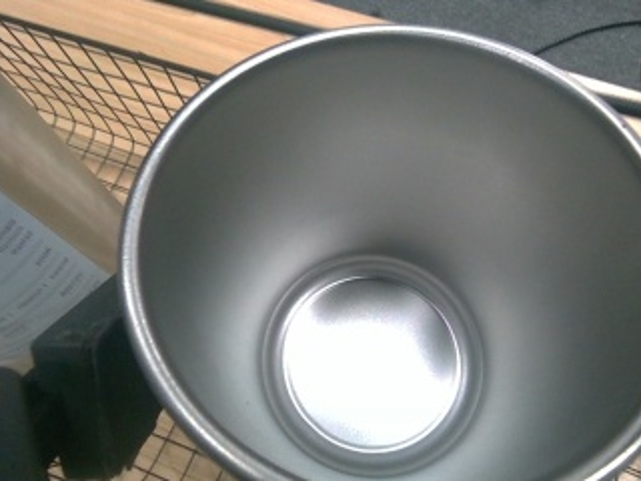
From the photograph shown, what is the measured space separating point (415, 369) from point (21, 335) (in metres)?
0.135

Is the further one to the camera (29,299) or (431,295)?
(29,299)

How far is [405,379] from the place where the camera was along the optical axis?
111mm

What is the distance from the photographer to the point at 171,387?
0.056 m

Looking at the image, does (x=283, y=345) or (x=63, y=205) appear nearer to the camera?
(x=283, y=345)

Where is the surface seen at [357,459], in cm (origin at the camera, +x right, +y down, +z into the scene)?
(0.9, 5.1, 10.0)

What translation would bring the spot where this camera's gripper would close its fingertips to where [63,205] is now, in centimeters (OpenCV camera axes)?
(-10.0, -2.0, 3.6)

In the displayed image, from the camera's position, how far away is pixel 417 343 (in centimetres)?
11.6

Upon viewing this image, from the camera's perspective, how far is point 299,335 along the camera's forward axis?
12.0 centimetres

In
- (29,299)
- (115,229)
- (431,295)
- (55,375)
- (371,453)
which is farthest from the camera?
(115,229)

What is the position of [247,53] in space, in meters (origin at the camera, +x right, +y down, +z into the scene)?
(-0.045, -0.116, 0.271)

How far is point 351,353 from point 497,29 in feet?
4.346

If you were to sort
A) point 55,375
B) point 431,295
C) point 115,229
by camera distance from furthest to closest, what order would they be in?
point 115,229 > point 431,295 > point 55,375

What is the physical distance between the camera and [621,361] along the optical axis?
0.067 meters

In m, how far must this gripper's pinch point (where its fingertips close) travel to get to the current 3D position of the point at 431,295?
0.020

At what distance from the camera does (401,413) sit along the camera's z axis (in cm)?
10.6

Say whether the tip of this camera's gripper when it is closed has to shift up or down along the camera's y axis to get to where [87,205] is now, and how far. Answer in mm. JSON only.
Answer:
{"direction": "up", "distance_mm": 21}

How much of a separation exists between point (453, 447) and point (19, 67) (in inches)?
12.65

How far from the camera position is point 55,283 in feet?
0.494

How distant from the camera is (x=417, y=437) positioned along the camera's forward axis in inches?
4.03

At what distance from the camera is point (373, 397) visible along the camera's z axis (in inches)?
4.29

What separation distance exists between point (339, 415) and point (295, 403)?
11mm

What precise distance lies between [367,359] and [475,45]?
78mm

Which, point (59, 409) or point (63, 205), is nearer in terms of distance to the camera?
point (59, 409)

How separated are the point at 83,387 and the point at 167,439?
0.133 metres

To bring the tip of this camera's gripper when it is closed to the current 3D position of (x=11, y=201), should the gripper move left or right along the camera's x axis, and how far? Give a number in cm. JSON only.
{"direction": "left", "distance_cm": 10.2}

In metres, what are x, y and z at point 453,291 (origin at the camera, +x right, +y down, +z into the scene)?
(0.036, 0.014, 0.114)
